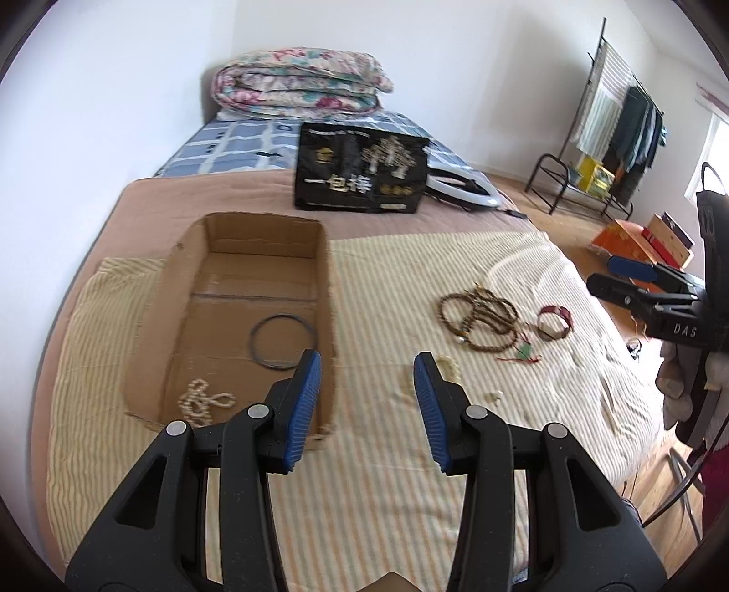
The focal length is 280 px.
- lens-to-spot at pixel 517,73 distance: 52 inches.
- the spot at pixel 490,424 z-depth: 3 inches.
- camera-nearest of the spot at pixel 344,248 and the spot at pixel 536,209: The spot at pixel 344,248.
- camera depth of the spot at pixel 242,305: 12 inches.
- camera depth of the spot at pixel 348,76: 35 inches.
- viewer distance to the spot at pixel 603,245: 51 inches.
